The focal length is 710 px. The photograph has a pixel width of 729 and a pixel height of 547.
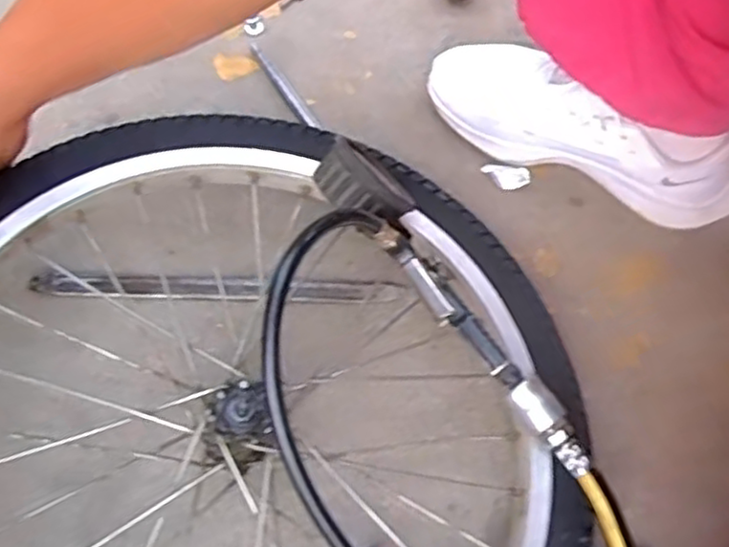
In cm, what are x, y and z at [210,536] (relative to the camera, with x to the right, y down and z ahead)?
(-10.8, 18.6, 49.7)

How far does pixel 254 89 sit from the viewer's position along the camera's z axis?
642 mm

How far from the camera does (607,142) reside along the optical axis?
53.7 centimetres

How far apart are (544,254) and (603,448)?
159 millimetres

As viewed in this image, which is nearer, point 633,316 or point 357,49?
point 633,316

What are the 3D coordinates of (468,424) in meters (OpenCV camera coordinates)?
(0.078, 0.114, 0.533)

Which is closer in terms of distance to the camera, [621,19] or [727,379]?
[621,19]

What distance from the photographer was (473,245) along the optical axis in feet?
1.744

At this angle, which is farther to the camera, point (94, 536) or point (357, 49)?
point (357, 49)

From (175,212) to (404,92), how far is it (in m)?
0.234

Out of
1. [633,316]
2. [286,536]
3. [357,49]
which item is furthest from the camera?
[357,49]

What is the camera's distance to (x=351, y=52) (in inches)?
25.45

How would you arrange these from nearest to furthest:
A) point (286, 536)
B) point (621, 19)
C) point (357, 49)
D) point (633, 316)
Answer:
point (621, 19), point (286, 536), point (633, 316), point (357, 49)

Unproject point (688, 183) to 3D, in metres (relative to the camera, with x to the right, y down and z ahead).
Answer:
(0.249, -0.070, 0.543)

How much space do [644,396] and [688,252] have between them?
0.130 m

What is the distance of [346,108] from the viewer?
0.629m

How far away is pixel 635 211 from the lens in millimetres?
596

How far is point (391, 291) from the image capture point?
22.14 inches

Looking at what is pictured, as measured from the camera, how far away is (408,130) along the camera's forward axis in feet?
2.056

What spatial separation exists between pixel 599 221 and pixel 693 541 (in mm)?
256

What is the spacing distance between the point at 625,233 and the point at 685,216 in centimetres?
4.8

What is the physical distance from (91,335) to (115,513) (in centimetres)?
13.5

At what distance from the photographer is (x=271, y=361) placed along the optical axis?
0.400m
